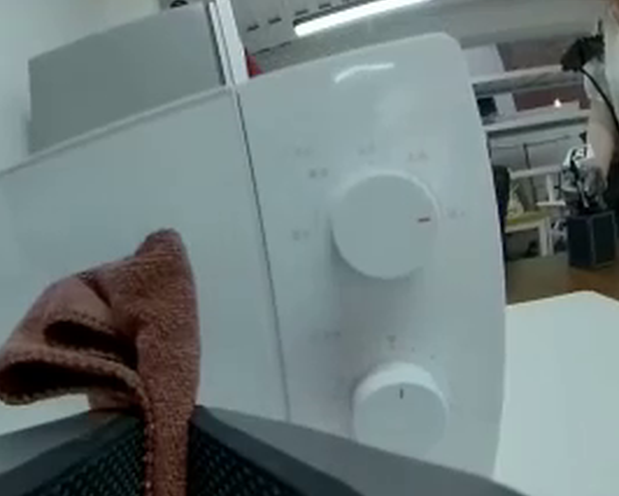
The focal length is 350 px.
What depth would a depth sensor at the camera report for the reddish-brown cloth at pixel (131, 324)? Give it in metres. Return JSON. Answer: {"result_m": 0.09}
Depth check: is the surface at (308, 24) in front of the surface at (303, 15) from the camera's point of view? Return JSON. Answer: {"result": true}
Assess if the surface at (80, 71) is at a larger distance from the camera than the surface at (273, 241). Return JSON. Answer: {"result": true}
